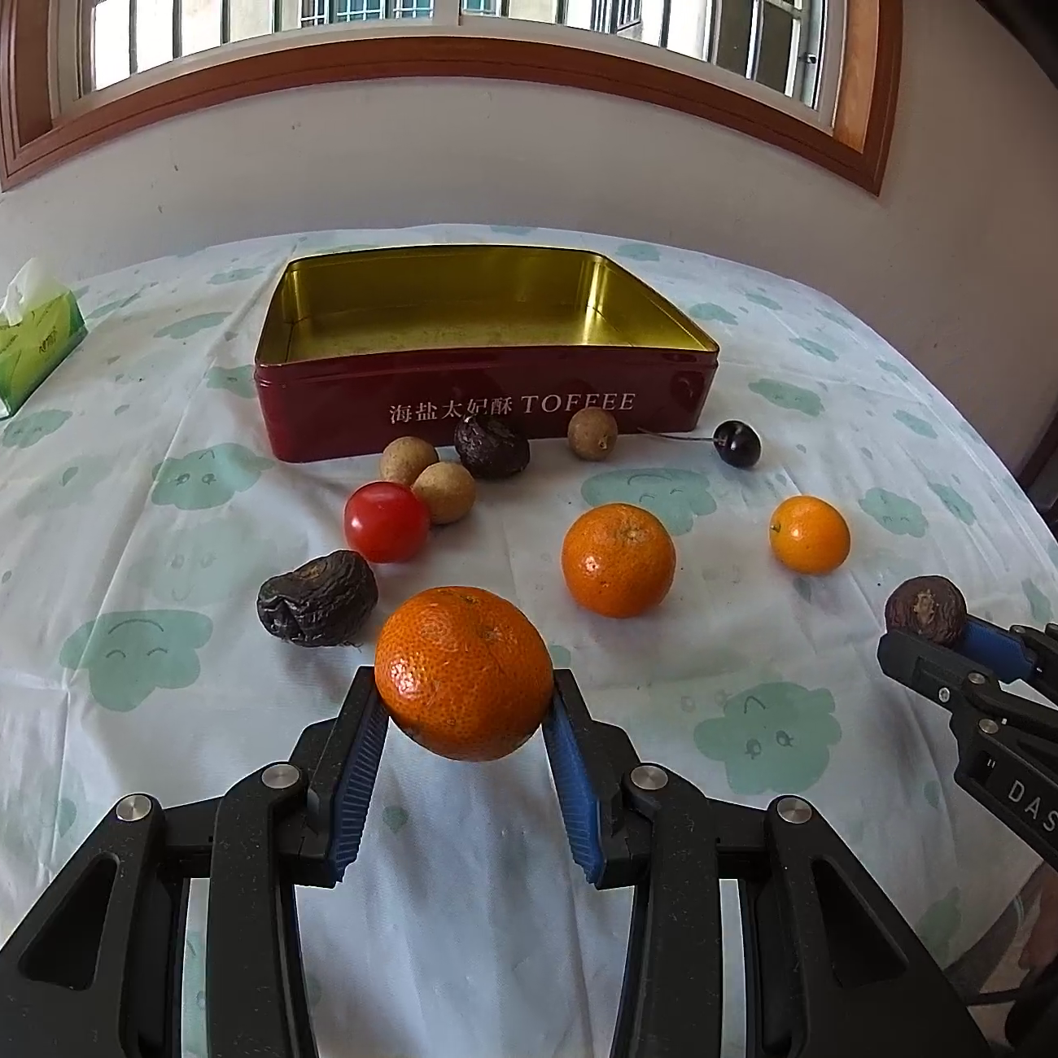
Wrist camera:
### Moving the dark cherry toward the empty red toffee tin located at (487, 401): is that a move to the left or to the right in this view?
left

### So to get the red tomato located at (385, 522) to the mandarin, are we moving it closer to the camera or farther from the camera?
closer

### For the empty red toffee tin located at (487, 401) to reach the mandarin, which vertical direction in the image does it need to move?
down

### Across the image, toward the dark cherry, which way does the mandarin need to go? Left or right?
right

